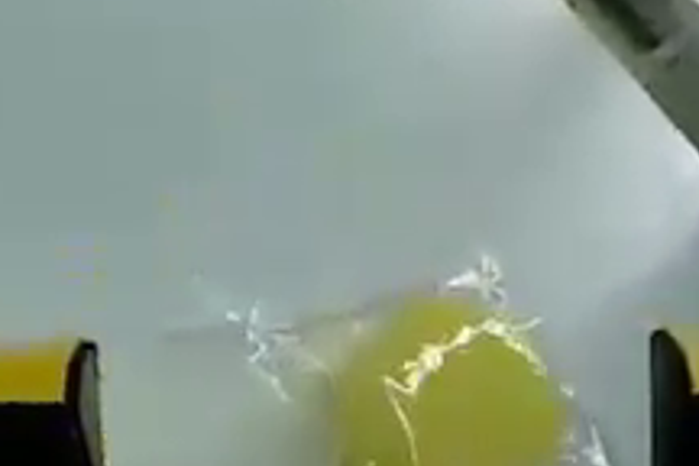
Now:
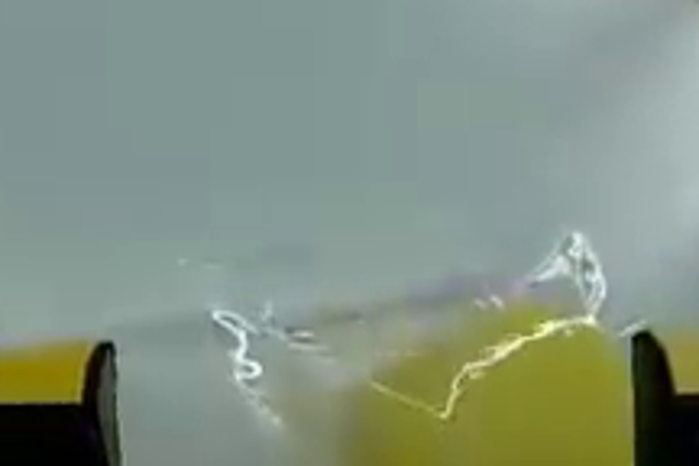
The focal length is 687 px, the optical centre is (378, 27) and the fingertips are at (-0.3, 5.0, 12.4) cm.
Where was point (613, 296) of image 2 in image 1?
[520, 301]
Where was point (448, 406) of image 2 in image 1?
[413, 382]
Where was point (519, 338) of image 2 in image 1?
[471, 327]
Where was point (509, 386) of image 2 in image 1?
[461, 365]
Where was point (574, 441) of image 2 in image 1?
[515, 407]
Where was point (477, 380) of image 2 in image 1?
[436, 361]
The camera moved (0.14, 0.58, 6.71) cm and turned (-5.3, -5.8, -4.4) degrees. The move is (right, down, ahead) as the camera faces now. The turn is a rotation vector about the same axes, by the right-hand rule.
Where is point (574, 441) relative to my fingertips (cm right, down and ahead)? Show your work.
In image 1: (515, 407)
Lens distortion: too large to triangulate
Depth by eye: about 13.8 cm
Right of the camera: about 4.7 cm
Down from the camera: about 9.9 cm
Offset = (right, down, depth) - fingertips = (4.7, 9.9, 13.8) - (-0.3, 5.0, 12.4) = (5.0, 4.9, 1.4) cm
Between the fingers? no
